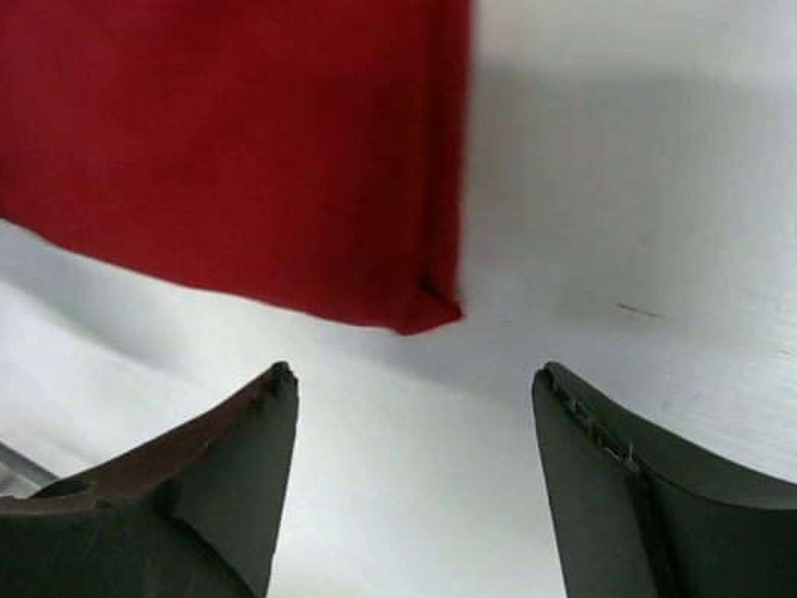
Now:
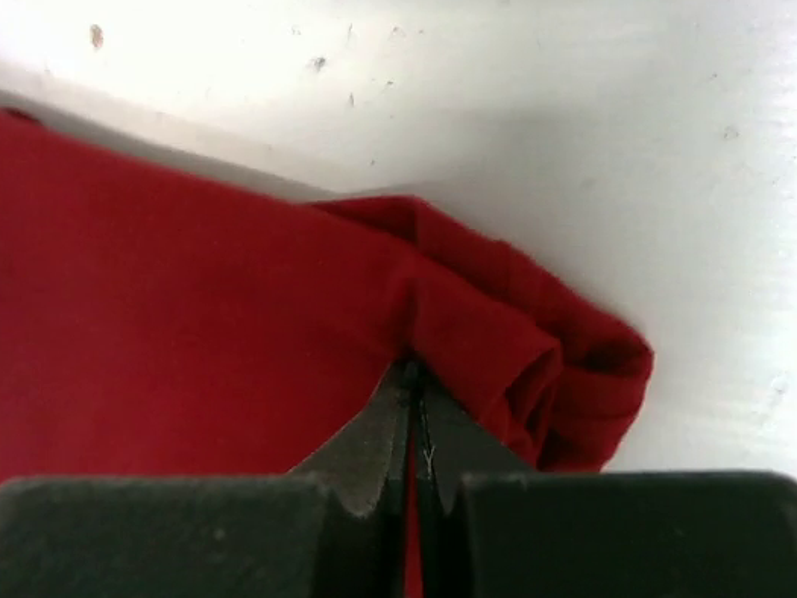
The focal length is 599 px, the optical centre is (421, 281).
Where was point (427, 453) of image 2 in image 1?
on the gripper
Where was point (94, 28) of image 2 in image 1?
out of view
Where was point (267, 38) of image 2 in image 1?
out of view
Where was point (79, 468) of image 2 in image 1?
out of view
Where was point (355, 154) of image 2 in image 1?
out of view
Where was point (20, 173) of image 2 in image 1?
out of view
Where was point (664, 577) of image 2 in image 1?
on the gripper
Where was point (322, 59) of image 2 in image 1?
out of view
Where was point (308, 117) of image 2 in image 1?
out of view
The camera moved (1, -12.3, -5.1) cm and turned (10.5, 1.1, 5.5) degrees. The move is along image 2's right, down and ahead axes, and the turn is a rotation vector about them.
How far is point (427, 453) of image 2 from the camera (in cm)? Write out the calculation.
Same point in image 1: it moves with the camera, so can't triangulate
Depth ≈ 8.9 cm
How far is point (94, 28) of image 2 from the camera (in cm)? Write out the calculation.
Same point in image 1: out of view, so can't triangulate
Depth ≈ 15.8 cm
